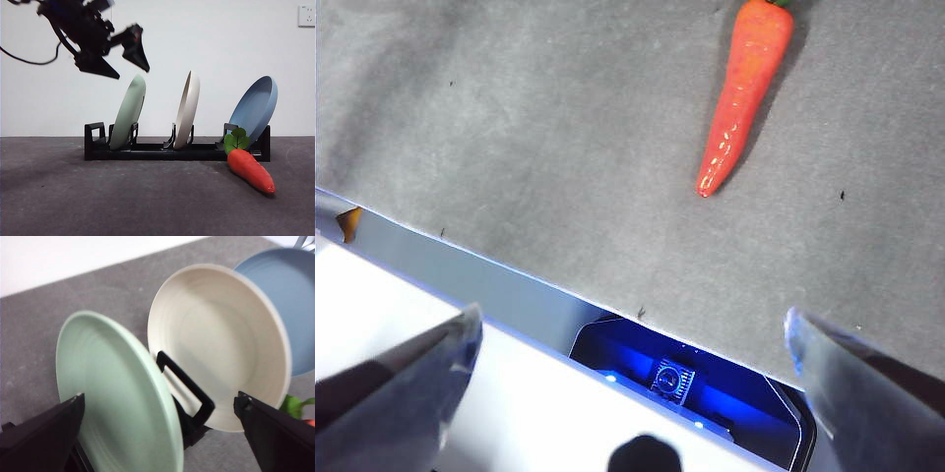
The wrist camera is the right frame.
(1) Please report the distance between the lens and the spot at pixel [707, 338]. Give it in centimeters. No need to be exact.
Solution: About 31 cm.
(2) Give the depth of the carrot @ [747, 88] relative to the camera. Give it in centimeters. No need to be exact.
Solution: Approximately 31 cm.
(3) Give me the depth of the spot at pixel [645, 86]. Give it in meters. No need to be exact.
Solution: 0.37 m, roughly.
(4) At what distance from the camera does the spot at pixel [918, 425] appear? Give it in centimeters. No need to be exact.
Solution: Depth: 8 cm.
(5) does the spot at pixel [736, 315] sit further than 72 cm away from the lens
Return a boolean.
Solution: false
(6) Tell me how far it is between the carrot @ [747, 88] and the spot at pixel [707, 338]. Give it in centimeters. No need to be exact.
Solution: Looks like 18 cm.
